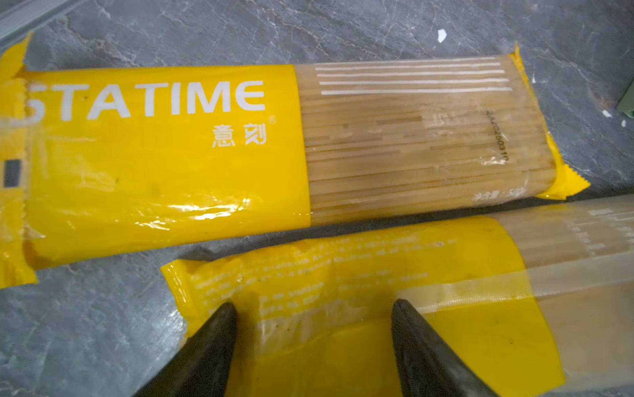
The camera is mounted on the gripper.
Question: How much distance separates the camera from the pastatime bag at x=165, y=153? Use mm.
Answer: About 93 millimetres.

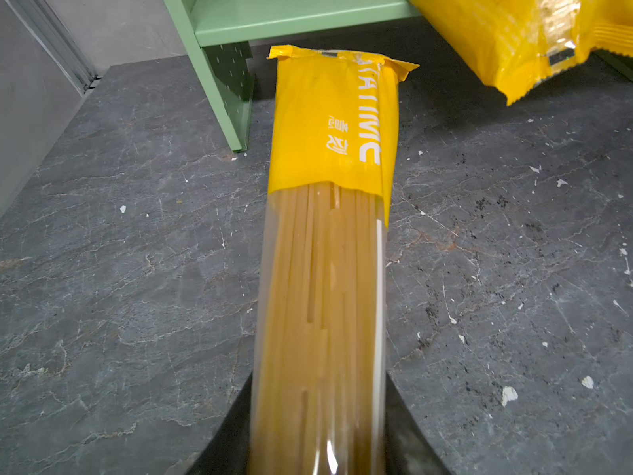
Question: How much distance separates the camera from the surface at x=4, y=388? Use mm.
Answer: About 212 millimetres.

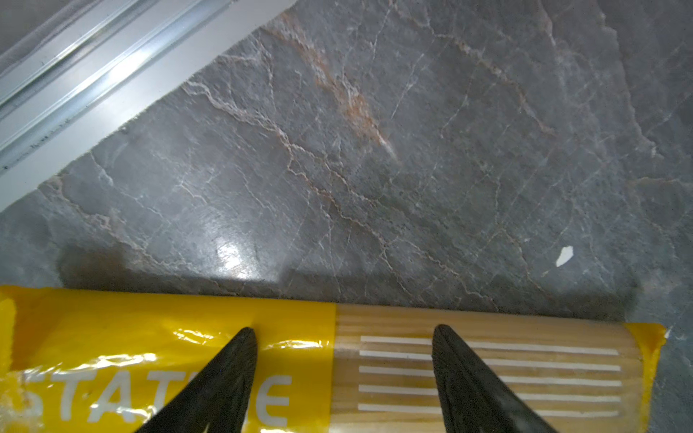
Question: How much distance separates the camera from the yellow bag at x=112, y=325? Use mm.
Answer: About 92 millimetres.

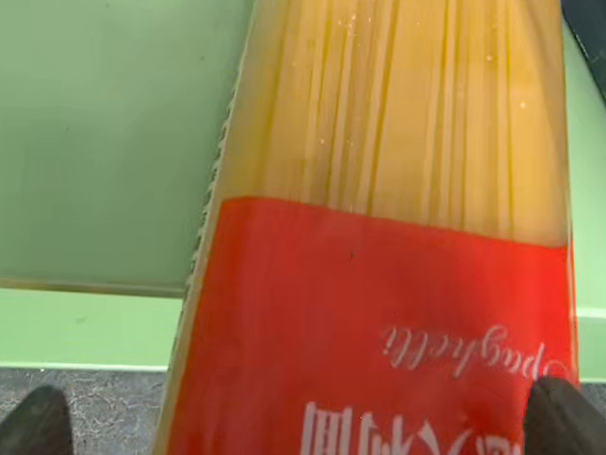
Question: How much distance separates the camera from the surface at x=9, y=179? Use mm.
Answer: About 126 millimetres.

